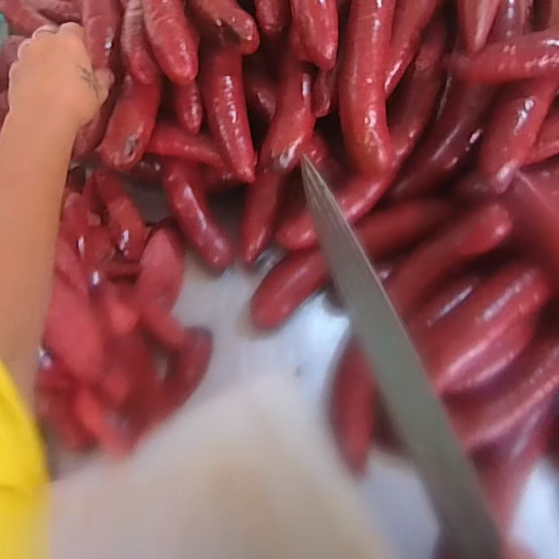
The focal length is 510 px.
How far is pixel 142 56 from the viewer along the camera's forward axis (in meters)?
0.424

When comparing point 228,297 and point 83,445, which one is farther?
point 228,297

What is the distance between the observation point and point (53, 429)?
437 millimetres

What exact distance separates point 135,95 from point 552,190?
37.7 cm

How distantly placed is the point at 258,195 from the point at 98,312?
183mm

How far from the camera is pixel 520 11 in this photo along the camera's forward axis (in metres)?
0.422

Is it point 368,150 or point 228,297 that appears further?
point 228,297

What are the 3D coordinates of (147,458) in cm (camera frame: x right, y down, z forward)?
(-10.2, 13.2, 42.8)

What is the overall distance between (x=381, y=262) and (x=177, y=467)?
245 millimetres

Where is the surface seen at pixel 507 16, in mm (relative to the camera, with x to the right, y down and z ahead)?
(203, -235, 421)

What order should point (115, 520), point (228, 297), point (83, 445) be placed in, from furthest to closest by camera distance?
point (228, 297) > point (83, 445) > point (115, 520)

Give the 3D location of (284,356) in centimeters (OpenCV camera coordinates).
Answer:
(0.4, 6.5, 49.7)

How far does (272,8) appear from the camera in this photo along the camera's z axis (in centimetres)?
41.4

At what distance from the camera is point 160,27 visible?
16.16 inches

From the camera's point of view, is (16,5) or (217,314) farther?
(16,5)

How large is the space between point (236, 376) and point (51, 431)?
0.508 ft

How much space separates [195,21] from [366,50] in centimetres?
16.8

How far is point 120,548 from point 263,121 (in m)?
0.363

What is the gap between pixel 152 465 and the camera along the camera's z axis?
42.8 cm

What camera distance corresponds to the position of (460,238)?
0.442 meters

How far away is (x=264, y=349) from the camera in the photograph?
0.500 metres

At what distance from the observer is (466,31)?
37.5 cm

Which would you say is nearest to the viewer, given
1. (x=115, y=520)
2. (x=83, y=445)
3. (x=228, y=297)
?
(x=115, y=520)
